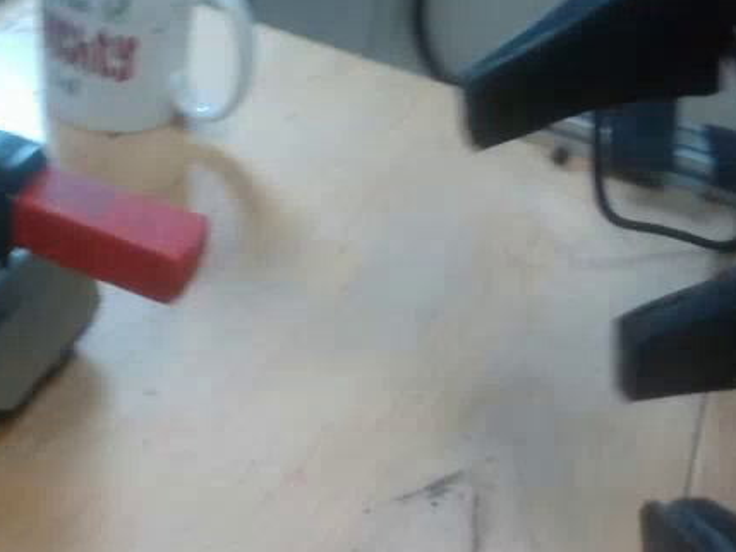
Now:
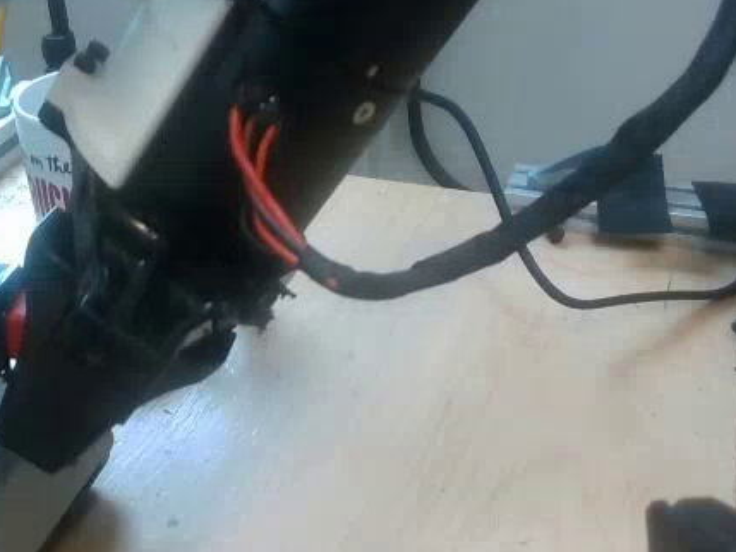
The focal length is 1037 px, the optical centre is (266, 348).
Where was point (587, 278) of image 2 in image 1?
[585, 206]
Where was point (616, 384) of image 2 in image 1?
[598, 318]
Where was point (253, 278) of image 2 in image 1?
moved
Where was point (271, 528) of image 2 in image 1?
[248, 412]
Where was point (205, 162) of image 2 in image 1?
moved
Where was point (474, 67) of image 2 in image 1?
out of view
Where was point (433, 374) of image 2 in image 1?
[422, 281]
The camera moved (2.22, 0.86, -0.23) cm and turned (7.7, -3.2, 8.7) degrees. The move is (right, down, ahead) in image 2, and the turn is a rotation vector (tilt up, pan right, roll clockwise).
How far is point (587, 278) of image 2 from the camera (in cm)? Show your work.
Match in image 1: (585, 206)
Lens distortion: small
Without the rotation = (585, 206) rotated by (-7.7, 3.2, -8.7) degrees = (630, 293)
Disparity in x = 630 - 587 = 43 px
Pixels from centre = 630 - 266 = 364 px
Depth = (focal length * move right - pixels from centre * move ahead) / disparity = (1037 * 2.22 - 364 * (-0.23)) / 43 = (2302.14 - (-83.72)) / 43 = 2385.86 / 43 = 55.5 cm
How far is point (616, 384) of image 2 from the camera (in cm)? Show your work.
Match in image 1: (598, 318)
Lens distortion: small
Without the rotation = (598, 318) rotated by (-7.7, 3.2, -8.7) degrees = (666, 402)
Disparity in x = 666 - 616 = 50 px
Pixels from centre = 666 - 266 = 400 px
Depth = (focal length * move right - pixels from centre * move ahead) / disparity = (1037 * 2.22 - 400 * (-0.23)) / 50 = (2302.14 - (-92)) / 50 = 2394.14 / 50 = 47.9 cm
